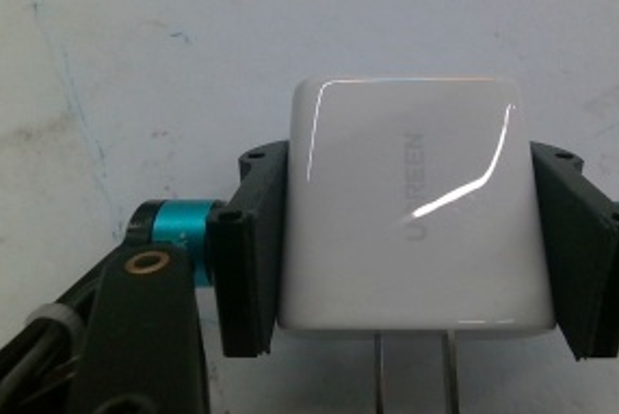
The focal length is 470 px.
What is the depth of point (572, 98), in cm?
13.8
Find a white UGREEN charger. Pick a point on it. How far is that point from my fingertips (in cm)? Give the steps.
Where the fingertips would meet: pixel (404, 204), depth ≈ 11.4 cm
White UGREEN charger: pixel (416, 254), depth ≈ 7.7 cm
Forward = object depth − fingertip depth = 7.7 − 11.4 = -3.7 cm
Right of the fingertips ≈ -0.1 cm
Down from the fingertips ≈ 0.6 cm
Straight-line distance = √(forward² + right² + down²) = √((-3.7)² + (-0.1)² + 0.6²) = 3.7 cm
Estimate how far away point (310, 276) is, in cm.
7.8
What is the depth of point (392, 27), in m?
0.149
